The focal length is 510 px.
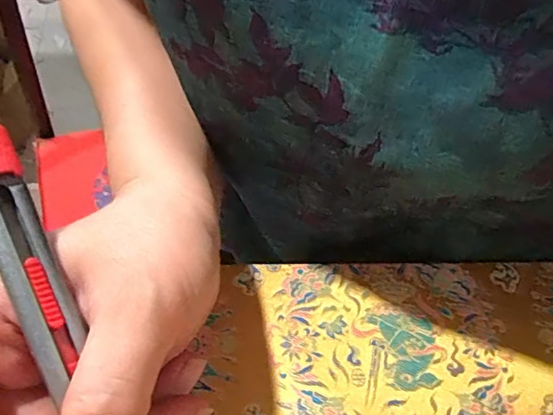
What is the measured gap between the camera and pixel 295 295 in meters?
0.231

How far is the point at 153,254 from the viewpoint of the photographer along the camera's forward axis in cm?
15.4

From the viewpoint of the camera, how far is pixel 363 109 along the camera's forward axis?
178 millimetres

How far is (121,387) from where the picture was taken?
4.84 inches

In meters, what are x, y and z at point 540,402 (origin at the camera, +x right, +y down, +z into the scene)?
(0.112, 0.083, 0.200)

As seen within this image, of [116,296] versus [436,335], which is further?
[436,335]

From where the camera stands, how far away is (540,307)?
0.233 m

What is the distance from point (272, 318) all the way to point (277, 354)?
0.018m

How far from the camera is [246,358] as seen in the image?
0.686 feet

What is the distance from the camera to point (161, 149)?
0.217 metres

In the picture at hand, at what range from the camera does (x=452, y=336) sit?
0.721 feet

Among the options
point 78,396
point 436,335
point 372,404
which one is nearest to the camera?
point 78,396

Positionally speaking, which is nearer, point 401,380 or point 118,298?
point 118,298

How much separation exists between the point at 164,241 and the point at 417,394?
0.122 meters

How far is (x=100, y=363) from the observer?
0.126m

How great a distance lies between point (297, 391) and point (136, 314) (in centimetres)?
9.1

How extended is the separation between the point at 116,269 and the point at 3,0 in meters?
0.962

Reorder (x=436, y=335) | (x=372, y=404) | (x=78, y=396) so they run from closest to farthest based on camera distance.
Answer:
(x=78, y=396) → (x=372, y=404) → (x=436, y=335)

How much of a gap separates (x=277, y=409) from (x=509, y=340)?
0.112 metres

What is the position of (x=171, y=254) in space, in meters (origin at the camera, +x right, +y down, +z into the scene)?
(-0.032, 0.015, 0.157)

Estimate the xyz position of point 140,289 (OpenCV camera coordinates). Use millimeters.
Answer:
(-38, 23, 141)

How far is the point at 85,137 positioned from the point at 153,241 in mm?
1031

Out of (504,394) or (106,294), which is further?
(504,394)
